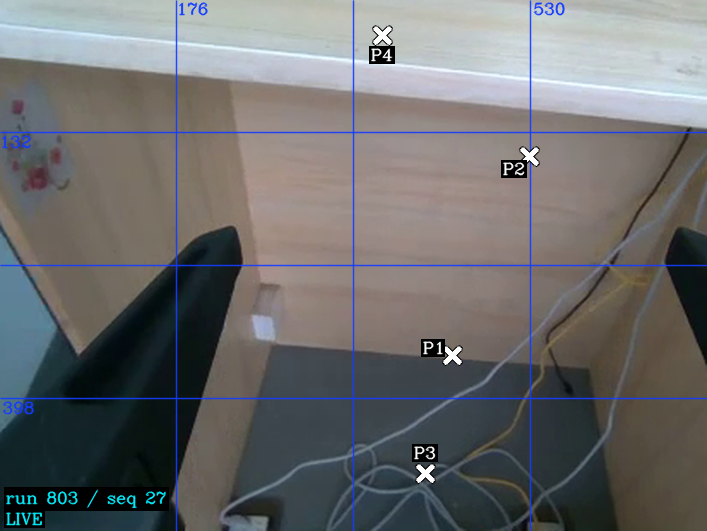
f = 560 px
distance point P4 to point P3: 993 millimeters
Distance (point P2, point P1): 552 millimeters
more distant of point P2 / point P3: Point P3
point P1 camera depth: 1289 millimeters
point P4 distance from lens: 295 millimeters
